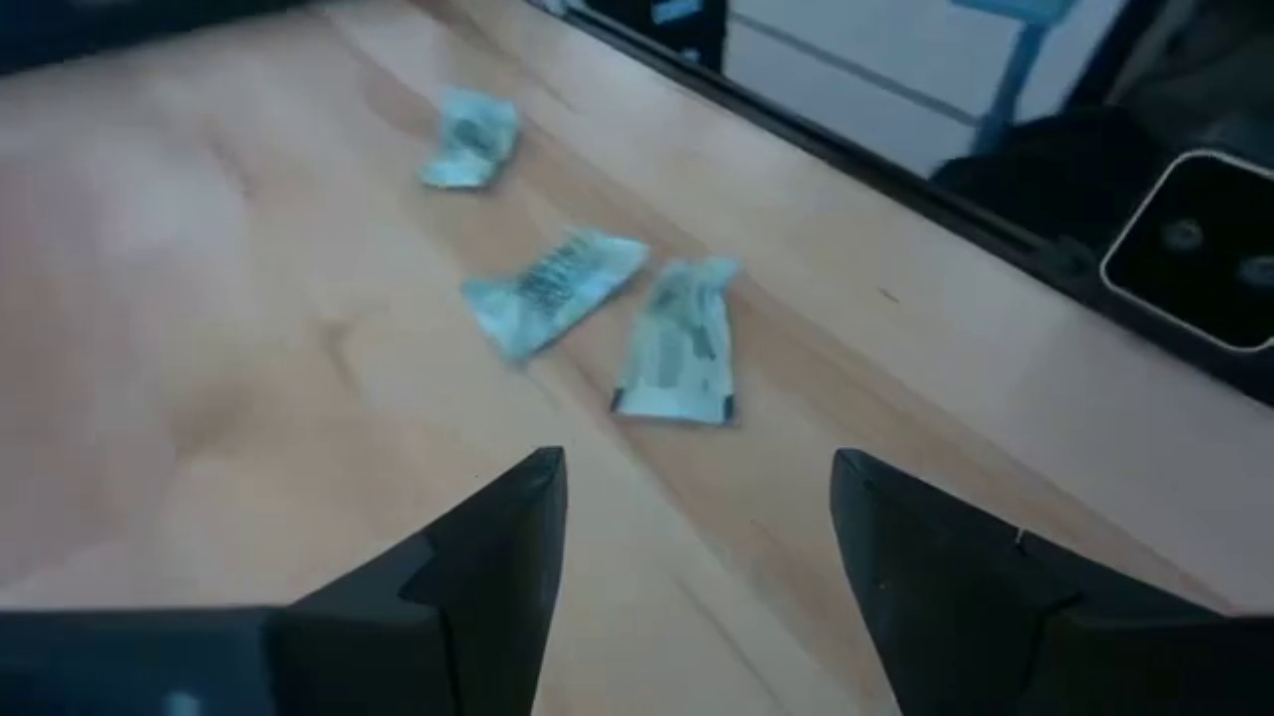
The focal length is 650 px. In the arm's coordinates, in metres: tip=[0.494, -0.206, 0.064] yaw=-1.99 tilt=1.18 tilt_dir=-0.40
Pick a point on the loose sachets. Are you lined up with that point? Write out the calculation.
Loose sachets: pixel (556, 291)
Going straight down, the gripper lands at: (698, 592)
Gap right in the image ≈ -0.038 m
Gap up in the image ≈ 0.089 m
Image right, in the arm's axes = (cos(yaw), sin(yaw)) = (cos(-1.99), sin(-1.99)) = (-0.407, -0.913)
Image up, in the arm's axes = (-sin(yaw), cos(yaw)) = (0.913, -0.407)
Move = gap right · image right + gap up · image up = -0.038 · (-0.407, -0.913) + 0.089 · (0.913, -0.407) = (0.097, -0.002) m
New position = tip + move = (0.494, -0.206) + (0.097, -0.002) = (0.591, -0.208) m
Length of the move = √(0.097² + (-0.002)²) = 0.097 m
Lined up (within 0.02 m)? 0.097 ≥ 0.02, so no
